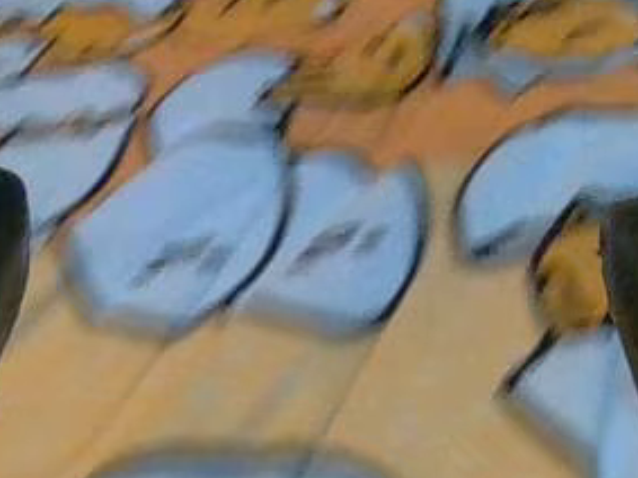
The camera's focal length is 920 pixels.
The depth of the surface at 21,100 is 57 centimeters.
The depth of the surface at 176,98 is 54 centimeters.
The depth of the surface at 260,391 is 33 centimeters.
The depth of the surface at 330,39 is 60 centimeters.
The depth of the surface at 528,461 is 30 centimeters.
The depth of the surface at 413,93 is 52 centimeters.
